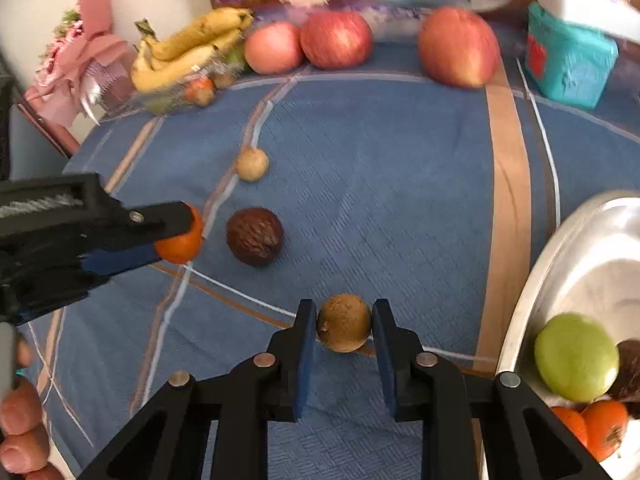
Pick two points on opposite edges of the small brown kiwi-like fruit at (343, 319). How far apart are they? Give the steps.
Physical size: about 2.7 cm
Edge pixels: (343, 293), (343, 352)
Size in the image = 352 - 293 = 59 px
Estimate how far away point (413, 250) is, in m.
0.150
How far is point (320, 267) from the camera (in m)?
0.159
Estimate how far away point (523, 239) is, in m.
0.135
